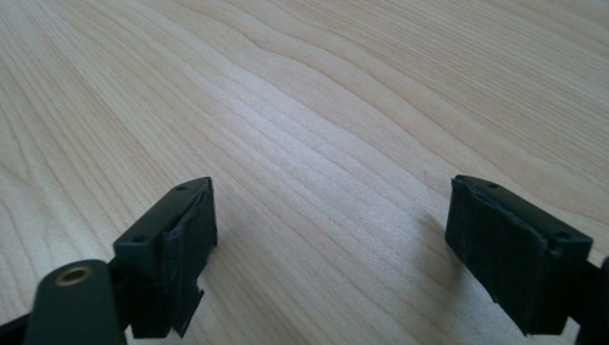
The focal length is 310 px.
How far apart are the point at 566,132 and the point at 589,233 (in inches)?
1.69

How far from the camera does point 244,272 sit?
3.89 inches

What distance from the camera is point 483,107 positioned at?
13.1 centimetres

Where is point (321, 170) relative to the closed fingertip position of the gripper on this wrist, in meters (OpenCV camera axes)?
(-0.002, -0.007, 0.004)

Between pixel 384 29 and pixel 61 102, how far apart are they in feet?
0.497

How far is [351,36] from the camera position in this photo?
0.153 m

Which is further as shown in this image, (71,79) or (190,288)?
(71,79)

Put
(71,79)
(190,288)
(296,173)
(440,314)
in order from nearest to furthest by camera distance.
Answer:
(190,288) → (440,314) → (296,173) → (71,79)

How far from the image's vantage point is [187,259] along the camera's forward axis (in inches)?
2.68

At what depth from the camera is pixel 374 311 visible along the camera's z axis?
3.68 inches

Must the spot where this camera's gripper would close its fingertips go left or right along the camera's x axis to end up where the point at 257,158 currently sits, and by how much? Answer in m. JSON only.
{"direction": "left", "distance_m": 0.026}

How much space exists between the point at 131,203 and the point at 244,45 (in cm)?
8.9

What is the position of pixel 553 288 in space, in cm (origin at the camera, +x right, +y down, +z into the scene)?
(4.9, 2.3, 6.0)

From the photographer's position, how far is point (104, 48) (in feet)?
0.487

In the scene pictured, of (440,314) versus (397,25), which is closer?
(440,314)

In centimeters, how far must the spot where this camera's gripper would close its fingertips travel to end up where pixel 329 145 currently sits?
1.9

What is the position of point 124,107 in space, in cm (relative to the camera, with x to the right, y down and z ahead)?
(-7.6, -2.7, 13.1)

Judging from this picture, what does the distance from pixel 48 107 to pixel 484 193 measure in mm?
165

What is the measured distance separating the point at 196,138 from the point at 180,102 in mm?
21

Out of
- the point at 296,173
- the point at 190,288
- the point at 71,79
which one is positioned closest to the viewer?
the point at 190,288

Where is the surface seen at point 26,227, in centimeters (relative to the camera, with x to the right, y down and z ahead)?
(-9.4, 1.9, 10.5)

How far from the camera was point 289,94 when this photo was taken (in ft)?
0.442

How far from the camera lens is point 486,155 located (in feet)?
0.393

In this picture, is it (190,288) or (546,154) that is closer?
(190,288)

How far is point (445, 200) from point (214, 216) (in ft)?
0.262

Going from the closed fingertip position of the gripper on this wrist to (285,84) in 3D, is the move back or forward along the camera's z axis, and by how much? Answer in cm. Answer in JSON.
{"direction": "forward", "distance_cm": 2.5}

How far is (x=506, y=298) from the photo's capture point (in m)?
0.070
